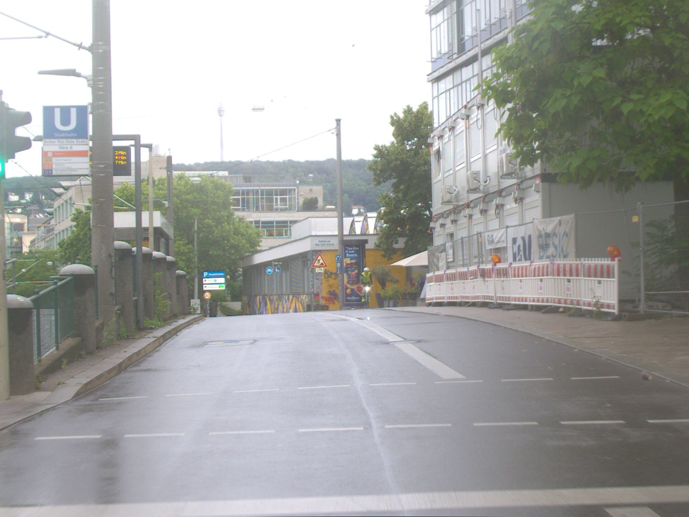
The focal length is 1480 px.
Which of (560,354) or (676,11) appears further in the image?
(676,11)

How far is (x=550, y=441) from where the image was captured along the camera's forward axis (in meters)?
11.0

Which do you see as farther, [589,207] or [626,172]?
[589,207]

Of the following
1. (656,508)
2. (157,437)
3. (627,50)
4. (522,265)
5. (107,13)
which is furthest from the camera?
(522,265)

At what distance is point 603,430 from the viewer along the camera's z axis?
1134 centimetres

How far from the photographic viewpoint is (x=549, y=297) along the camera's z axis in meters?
31.9

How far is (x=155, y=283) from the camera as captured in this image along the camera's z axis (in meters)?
28.2

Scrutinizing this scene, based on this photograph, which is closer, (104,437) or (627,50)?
(104,437)

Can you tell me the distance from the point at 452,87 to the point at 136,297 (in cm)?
5096

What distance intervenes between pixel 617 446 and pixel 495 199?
29.3m

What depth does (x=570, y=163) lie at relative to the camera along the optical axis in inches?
1101

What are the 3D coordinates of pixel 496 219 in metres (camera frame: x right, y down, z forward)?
(4.11, -1.06, 39.88)

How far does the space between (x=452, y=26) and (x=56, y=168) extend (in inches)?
2082

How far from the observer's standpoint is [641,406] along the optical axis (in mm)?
12947

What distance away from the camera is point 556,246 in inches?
1256

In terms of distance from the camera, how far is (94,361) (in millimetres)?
19782

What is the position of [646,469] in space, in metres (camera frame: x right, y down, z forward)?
(1.95, 1.35, 9.48)

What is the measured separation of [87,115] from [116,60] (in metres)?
0.98

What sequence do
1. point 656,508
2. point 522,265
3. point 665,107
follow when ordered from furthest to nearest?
point 522,265 → point 665,107 → point 656,508

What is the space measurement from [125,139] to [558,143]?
9.89 m

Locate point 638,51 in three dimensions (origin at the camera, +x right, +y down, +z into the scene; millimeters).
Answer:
(5935, -4138, 29667)

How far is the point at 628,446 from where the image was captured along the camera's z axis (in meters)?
10.7

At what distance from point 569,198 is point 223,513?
81.9ft
